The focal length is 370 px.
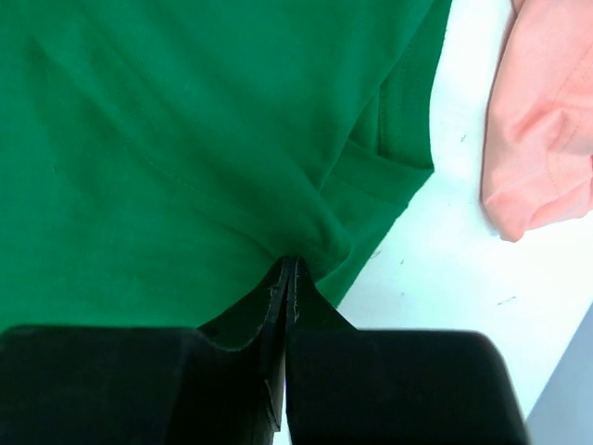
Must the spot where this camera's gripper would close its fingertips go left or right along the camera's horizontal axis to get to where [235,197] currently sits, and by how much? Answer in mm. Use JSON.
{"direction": "left", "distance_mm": 20}

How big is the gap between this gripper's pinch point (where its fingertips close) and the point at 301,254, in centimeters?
0.6

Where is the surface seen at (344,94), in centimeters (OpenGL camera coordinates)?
(1.6, 5.1, -14.6)

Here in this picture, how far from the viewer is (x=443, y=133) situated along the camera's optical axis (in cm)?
19.2

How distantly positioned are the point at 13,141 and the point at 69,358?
11.8 cm

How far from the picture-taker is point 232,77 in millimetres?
129

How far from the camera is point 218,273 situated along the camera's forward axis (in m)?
0.156

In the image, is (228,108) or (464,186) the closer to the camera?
(228,108)

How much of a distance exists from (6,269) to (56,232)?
0.021 m

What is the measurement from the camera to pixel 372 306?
21.1cm

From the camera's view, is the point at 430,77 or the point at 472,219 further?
the point at 472,219

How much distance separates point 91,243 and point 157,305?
0.120 feet

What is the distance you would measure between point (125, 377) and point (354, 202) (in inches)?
5.53

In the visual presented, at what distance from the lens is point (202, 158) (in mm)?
122

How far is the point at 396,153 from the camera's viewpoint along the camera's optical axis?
0.168 m

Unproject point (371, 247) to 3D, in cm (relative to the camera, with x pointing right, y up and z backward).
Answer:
(3.3, -1.4, -18.1)

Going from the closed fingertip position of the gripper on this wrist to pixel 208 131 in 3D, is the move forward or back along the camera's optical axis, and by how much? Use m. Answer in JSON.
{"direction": "back", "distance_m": 0.034}

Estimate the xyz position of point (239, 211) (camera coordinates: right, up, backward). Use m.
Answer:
(-0.025, 0.003, -0.142)

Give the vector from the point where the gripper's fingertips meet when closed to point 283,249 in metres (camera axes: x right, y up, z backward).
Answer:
(-0.003, 0.006, -0.004)

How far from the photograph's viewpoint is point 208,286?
0.157 metres

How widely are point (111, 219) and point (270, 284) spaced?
68 millimetres

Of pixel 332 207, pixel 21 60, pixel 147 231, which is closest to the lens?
pixel 21 60

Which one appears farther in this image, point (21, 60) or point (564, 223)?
point (564, 223)

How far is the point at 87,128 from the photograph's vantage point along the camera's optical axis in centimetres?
12.1

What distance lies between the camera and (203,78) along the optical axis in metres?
0.113

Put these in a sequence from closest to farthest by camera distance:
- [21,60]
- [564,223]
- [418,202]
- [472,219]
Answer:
[21,60], [418,202], [472,219], [564,223]
